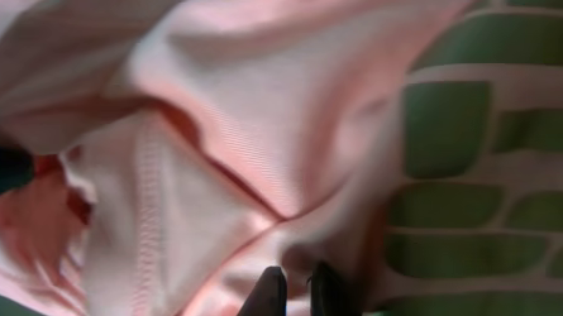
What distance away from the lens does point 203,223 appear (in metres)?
0.144

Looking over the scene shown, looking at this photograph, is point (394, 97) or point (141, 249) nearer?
point (394, 97)

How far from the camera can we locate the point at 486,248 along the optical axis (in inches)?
4.15

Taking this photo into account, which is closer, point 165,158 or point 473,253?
point 473,253

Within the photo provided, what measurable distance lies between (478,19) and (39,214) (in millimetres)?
191

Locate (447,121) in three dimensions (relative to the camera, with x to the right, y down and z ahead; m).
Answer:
(0.042, -0.009, 0.101)

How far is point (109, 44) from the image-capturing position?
0.552ft

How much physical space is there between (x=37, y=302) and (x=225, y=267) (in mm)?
108

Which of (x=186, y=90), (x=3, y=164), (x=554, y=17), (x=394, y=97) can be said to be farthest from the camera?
(x=3, y=164)

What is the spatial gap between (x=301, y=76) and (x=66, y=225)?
136 millimetres

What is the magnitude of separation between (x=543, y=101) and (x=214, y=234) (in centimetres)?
10.6

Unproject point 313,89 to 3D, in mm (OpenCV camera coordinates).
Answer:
(10, -21, 122)

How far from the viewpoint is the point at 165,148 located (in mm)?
149

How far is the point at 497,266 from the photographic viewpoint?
0.106 metres

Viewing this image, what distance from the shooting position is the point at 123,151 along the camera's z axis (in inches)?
6.20

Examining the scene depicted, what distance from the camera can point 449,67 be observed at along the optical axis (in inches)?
3.94

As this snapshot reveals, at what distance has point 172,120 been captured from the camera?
0.151 metres

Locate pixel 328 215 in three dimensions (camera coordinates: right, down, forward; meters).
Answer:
(0.013, 0.016, 0.117)

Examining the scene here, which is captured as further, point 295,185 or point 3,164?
point 3,164

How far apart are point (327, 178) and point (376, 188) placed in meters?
0.020

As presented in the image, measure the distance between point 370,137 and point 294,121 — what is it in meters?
0.023

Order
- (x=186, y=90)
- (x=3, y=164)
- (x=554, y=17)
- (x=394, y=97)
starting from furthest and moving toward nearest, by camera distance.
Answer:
(x=3, y=164) → (x=186, y=90) → (x=394, y=97) → (x=554, y=17)

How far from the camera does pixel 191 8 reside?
0.136 meters
